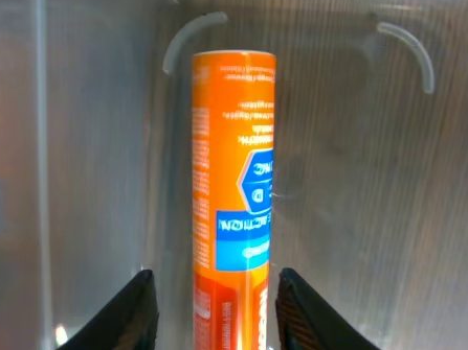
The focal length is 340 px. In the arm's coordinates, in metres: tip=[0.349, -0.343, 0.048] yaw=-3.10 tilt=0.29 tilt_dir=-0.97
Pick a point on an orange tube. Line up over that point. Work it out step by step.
Orange tube: pixel (220, 177)
Where the gripper would land: (228, 250)
Gap right in the picture: about -0.003 m
Gap up in the picture: about 0.025 m
Picture right, in the arm's axes = (cos(yaw), sin(yaw)) = (cos(-3.10), sin(-3.10)) = (-0.999, -0.042)
Picture up, in the arm's axes = (-sin(yaw), cos(yaw)) = (0.042, -0.999)
Move = gap right * picture right + gap up * picture up = -0.003 * (-0.999, -0.042) + 0.025 * (0.042, -0.999) = (0.004, -0.025) m
New position = tip + move = (0.349, -0.343) + (0.004, -0.025) = (0.353, -0.368) m
Distance to move = sqrt(0.004^2 + (-0.025)^2) = 0.025 m
Already lined up (within 0.02 m)? 0.025 >= 0.02, so no
